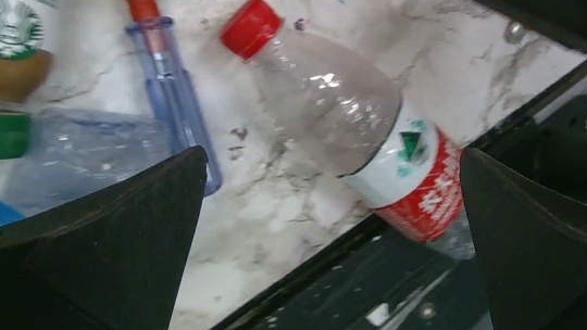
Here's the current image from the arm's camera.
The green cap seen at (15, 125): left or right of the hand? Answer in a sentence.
In the photo, the green cap seen at (15, 125) is found to the left of the gripper.
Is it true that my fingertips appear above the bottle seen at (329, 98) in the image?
No.
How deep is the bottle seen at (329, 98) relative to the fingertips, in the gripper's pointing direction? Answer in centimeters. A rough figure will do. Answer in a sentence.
In the pointing direction, the distance still to close between the jaws and the bottle seen at (329, 98) is 8 cm.
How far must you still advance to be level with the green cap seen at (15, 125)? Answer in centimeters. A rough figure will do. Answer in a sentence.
Along the tool axis, the green cap seen at (15, 125) sits beyond the tool tip by 2 cm.
